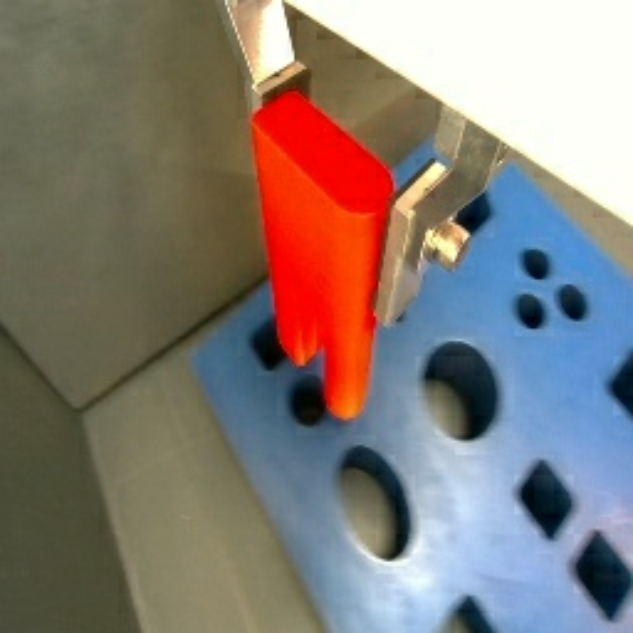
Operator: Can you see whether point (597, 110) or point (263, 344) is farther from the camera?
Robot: point (263, 344)
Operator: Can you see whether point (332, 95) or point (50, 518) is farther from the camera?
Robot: point (332, 95)
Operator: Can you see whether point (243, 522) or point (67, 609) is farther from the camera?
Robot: point (243, 522)
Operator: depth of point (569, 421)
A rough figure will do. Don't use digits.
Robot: twenty centimetres
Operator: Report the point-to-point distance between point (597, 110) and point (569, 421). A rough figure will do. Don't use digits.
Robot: eighteen centimetres
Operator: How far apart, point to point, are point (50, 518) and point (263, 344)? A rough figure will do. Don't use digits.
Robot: thirteen centimetres
